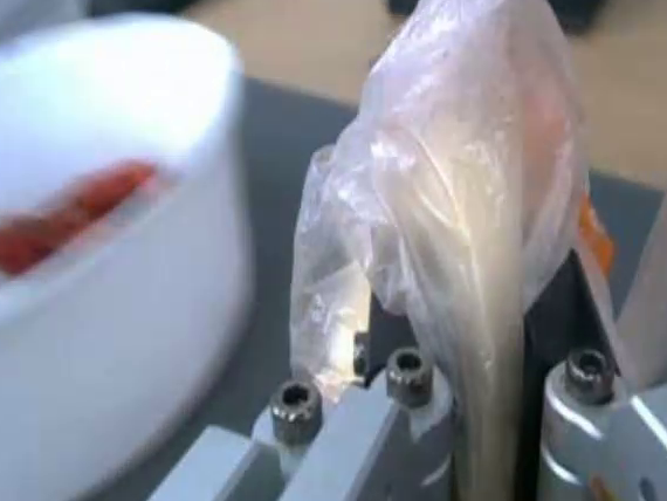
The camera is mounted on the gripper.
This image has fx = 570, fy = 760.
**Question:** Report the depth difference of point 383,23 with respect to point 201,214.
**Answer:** 299 mm

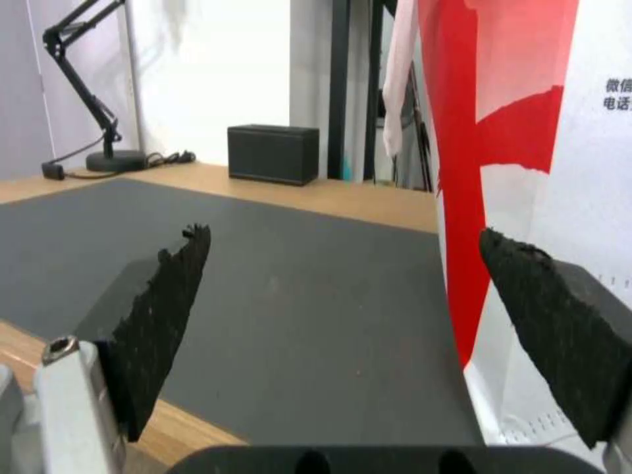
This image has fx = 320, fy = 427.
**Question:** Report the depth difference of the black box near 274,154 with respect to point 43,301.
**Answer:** 424 mm

